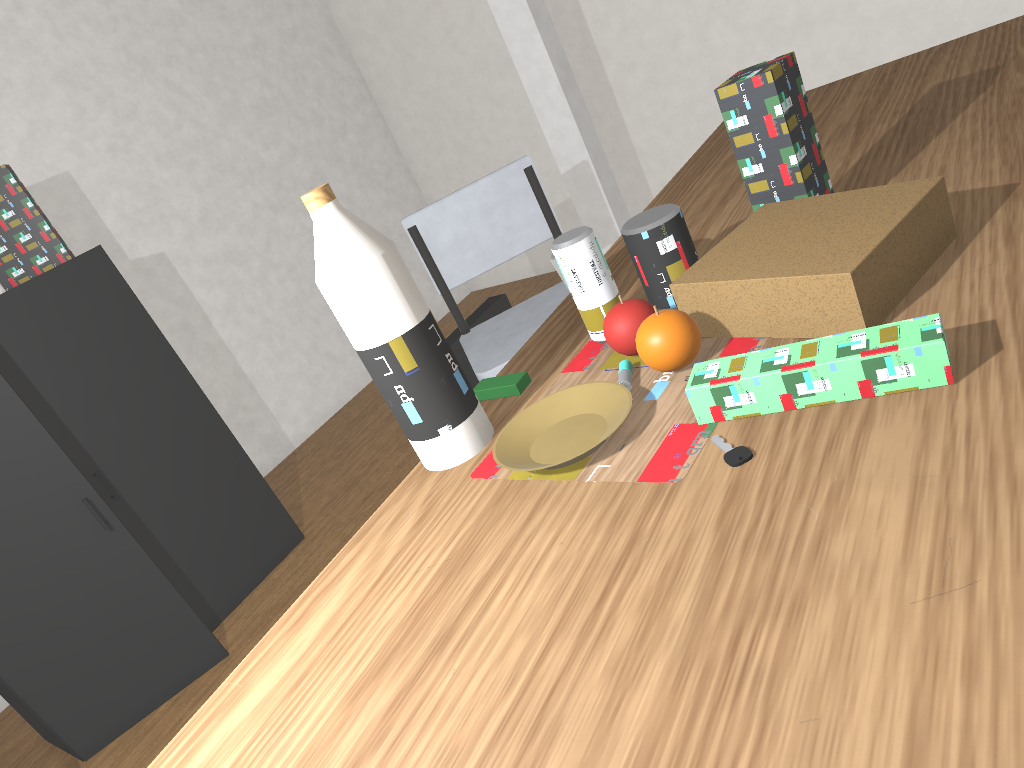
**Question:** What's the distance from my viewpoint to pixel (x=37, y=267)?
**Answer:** 215.5 centimetres.

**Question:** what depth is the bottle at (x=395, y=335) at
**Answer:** 73.7 centimetres.

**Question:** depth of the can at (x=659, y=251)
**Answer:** 86.3 centimetres.

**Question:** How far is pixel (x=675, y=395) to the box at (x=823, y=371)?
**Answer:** 16.2 centimetres.

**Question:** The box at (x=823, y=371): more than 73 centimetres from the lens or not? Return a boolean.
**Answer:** False

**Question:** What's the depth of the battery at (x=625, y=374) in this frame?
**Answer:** 77.4 centimetres.

